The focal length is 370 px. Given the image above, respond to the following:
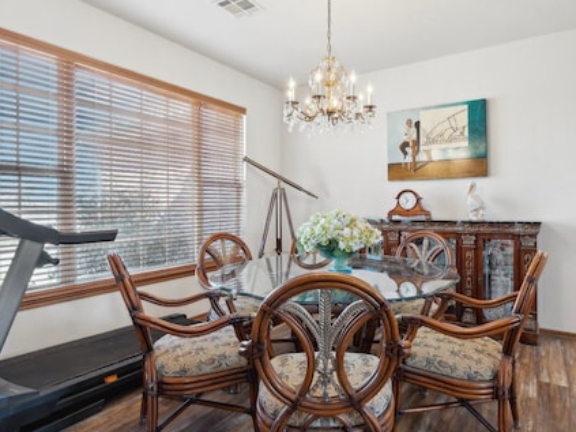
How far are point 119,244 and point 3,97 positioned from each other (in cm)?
126

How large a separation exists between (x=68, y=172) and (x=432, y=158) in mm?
3196

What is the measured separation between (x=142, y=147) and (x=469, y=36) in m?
3.07

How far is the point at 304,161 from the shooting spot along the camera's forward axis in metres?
4.63

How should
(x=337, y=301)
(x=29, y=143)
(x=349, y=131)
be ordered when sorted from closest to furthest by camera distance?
(x=337, y=301)
(x=29, y=143)
(x=349, y=131)

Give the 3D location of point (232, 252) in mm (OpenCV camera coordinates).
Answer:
(-555, 377, 3907)

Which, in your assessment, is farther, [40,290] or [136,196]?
[136,196]

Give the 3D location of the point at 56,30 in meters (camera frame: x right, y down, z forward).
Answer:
(-1.61, -1.32, 2.75)

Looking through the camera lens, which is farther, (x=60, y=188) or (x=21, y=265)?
(x=60, y=188)

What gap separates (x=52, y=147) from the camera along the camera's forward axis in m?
2.76

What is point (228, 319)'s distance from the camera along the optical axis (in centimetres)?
165

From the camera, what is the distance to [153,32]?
3.34 metres

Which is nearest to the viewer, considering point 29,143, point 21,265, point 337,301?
point 21,265

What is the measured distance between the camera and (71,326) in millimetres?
2834

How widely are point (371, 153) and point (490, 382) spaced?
9.70 ft

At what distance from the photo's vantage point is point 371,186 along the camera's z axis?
4115 millimetres

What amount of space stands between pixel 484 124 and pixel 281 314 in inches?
122

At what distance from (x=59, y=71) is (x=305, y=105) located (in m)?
1.81

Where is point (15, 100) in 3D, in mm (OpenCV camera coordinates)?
(-1767, -767, 2594)

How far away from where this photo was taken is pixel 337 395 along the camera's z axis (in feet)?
4.33

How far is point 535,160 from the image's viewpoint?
3.12 meters

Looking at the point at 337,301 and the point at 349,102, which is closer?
the point at 337,301

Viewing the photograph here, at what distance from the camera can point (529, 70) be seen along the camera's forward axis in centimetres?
312
